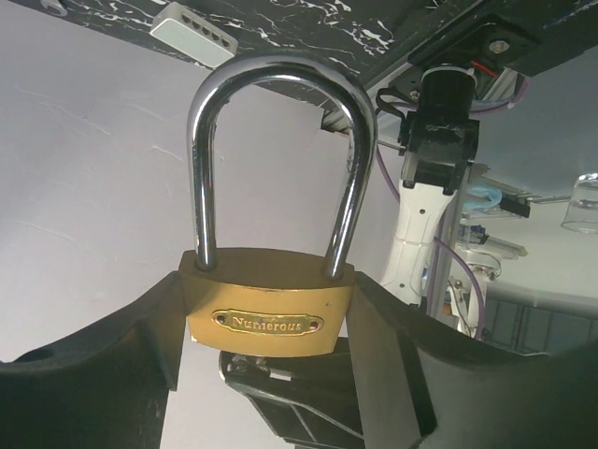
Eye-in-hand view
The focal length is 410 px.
Work out whether point (430, 145) or point (152, 267) is the more distant one. Answer in JSON.
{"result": "point (152, 267)"}
From this vantage point, how far off is point (297, 412) in cm? Roughly is fine. Answer in JSON.
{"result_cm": 21}
How far from point (416, 30) is point (408, 61) in cm? Roughly is fine. Answer in JSON.
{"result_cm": 6}
30 cm: is point (226, 265) farther than that from the camera? Answer in JSON.
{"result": false}
How far does point (555, 181) lie from the point of view of this shot in cm? Roughly is fine. Answer in JSON.
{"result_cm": 83}
point (408, 61) further than 100 cm from cam
Answer in JSON.
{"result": false}
Please give distance of point (430, 145) from point (297, 412). In cm, please. Roughly is fine. Answer in JSON.
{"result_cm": 34}
Give me the direct distance from point (152, 267) to point (226, 265). In cm, please. Roughly is fine. Answer in JSON.
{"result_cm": 61}
